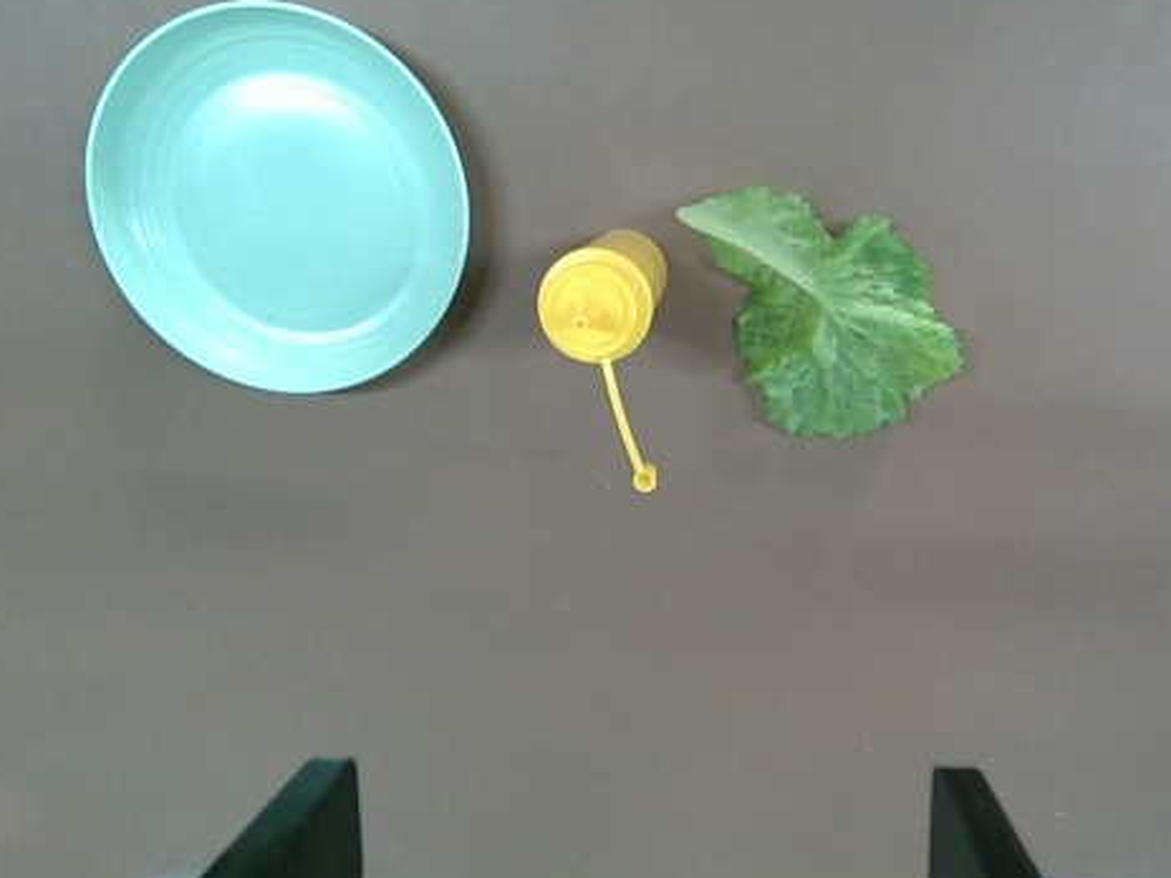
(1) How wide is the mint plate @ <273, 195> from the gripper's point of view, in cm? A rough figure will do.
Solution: 20 cm
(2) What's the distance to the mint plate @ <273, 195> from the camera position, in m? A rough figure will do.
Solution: 0.52 m
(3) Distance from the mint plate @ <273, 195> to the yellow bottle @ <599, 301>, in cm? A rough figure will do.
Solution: 25 cm
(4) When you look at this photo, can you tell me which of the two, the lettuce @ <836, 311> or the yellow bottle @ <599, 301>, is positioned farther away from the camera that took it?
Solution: the lettuce
